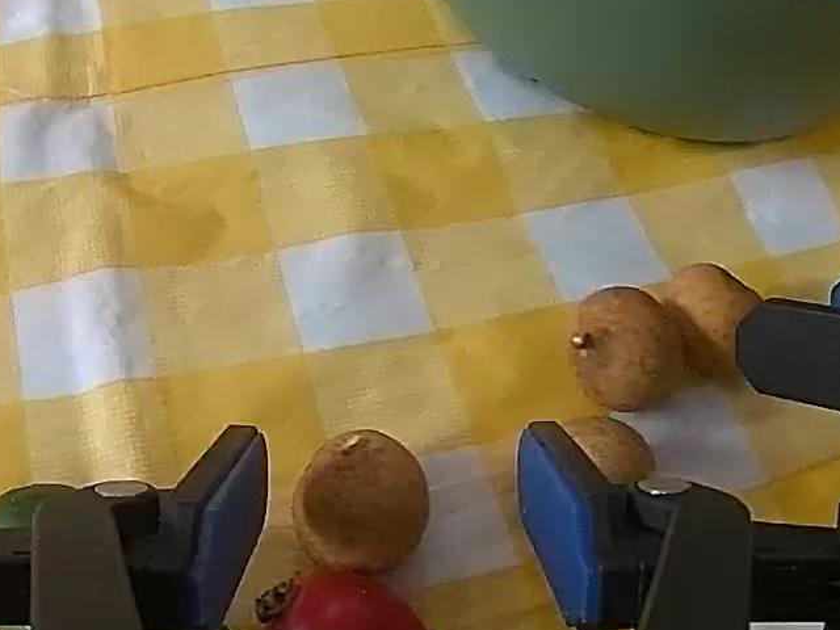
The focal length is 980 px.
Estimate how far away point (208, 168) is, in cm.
23.6
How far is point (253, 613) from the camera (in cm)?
17.4
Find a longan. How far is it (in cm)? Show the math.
Location: (358, 500)
Edges: (295, 490), (429, 510)
Size in pixels = √((429 − 295)² + (510 − 490)²) = 135 px
Real size ≈ 2.5 cm
Distance from the camera = focal length × real size ÷ size in pixels = 980 × 2.5 ÷ 135 = 18.1 cm
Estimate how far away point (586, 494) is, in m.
0.111
